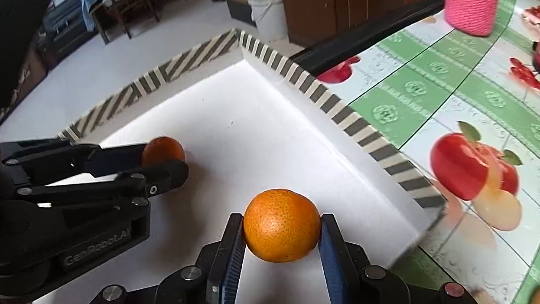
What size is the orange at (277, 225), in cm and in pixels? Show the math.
Actual span ≈ 3.3 cm
Opposite edges: (243, 225), (320, 225)
Span in pixels = 320 - 243 = 77 px
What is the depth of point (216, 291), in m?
0.071
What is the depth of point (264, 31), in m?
1.738
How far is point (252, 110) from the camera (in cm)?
21.1
